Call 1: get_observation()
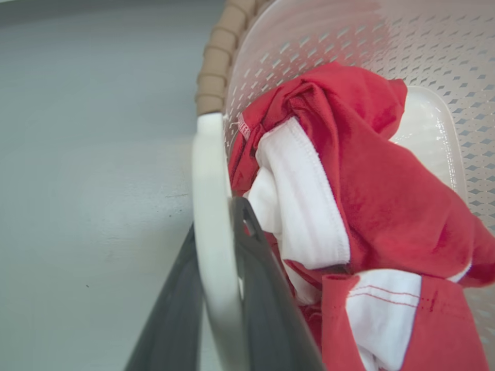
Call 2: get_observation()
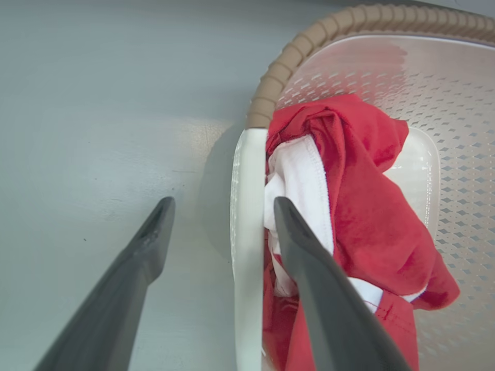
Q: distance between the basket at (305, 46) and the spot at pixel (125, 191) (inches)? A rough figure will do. around 7 inches
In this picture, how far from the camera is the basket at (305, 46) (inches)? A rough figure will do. around 4 inches
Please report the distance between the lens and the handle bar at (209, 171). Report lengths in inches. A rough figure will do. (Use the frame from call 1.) around 3 inches
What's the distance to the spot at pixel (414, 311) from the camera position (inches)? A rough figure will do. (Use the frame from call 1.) around 5 inches
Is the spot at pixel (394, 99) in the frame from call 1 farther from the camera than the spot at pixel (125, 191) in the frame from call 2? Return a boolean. false
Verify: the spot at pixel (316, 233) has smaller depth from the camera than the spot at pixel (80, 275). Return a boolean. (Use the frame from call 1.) true
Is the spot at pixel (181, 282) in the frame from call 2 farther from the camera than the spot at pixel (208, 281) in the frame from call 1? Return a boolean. true
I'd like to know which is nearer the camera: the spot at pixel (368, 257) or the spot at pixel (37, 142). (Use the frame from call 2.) the spot at pixel (368, 257)
